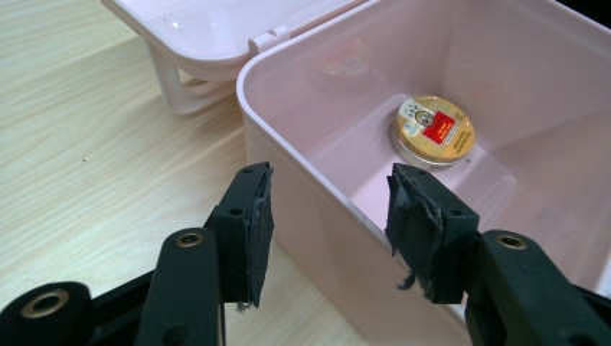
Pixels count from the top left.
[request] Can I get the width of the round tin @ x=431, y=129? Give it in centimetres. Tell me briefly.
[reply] roughly 6.7 centimetres
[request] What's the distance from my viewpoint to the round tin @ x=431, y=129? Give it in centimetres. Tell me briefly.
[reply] The depth is 26.9 centimetres.
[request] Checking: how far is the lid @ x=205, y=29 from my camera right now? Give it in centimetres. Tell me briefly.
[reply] Maybe 20.3 centimetres.
